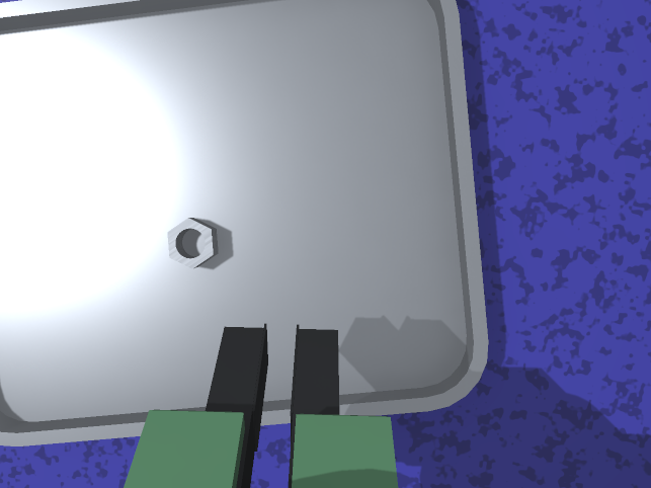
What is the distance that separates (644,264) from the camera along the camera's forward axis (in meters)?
0.207

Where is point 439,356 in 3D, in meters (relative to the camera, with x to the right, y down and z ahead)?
(0.043, 0.042, 0.208)

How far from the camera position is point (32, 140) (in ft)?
0.686

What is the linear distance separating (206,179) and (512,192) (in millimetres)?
114

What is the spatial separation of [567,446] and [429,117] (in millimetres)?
134

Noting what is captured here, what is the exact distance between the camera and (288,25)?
204 millimetres

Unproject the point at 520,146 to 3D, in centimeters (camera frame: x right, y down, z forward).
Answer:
(7.2, -3.6, 20.6)

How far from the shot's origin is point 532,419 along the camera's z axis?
0.691ft

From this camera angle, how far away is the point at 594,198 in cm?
20.6

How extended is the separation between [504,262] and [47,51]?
0.615ft

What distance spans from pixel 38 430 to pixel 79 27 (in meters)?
0.149

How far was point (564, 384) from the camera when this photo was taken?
21.0 centimetres

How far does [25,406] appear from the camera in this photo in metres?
0.214

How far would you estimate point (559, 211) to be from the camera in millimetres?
207
